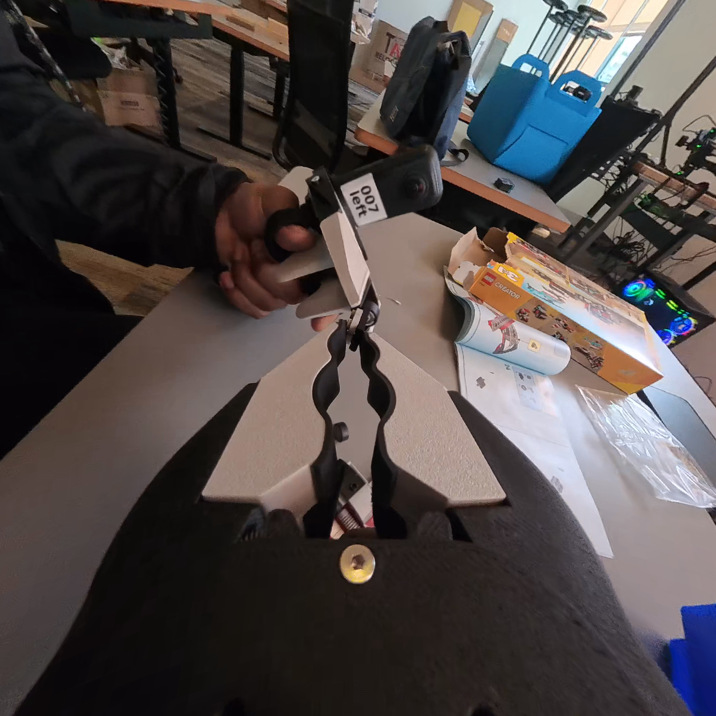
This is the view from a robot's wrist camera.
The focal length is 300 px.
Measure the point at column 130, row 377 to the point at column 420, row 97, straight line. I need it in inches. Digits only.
40.3
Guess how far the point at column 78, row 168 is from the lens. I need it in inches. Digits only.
8.1
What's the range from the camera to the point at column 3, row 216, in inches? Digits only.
7.7
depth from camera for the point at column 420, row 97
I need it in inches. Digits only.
33.0
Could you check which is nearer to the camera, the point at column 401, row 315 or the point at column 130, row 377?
point at column 130, row 377
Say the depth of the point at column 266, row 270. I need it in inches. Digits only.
8.7
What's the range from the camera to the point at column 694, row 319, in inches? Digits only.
72.3
